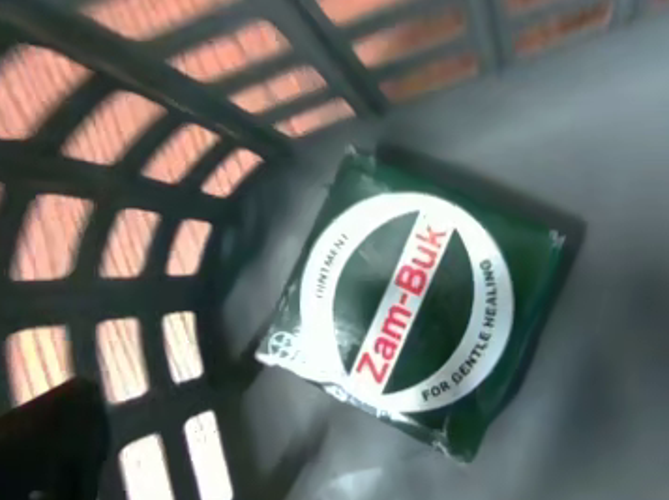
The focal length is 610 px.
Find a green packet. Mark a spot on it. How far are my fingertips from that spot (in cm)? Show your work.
Where the fingertips would meet: at (394, 415), depth ~ 9.5 cm
Green packet: at (439, 255), depth ~ 15.9 cm
Forward = object depth - fingertip depth = 15.9 - 9.5 = 6.4 cm
Right of the fingertips ~ 1.1 cm
Down from the fingertips ~ -1.9 cm
Straight-line distance = sqrt(forward**2 + right**2 + down**2) = sqrt(6.4**2 + 1.1**2 + (-1.9)**2) = 6.8 cm
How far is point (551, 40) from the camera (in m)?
0.171
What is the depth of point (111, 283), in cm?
14.8
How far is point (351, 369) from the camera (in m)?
0.160
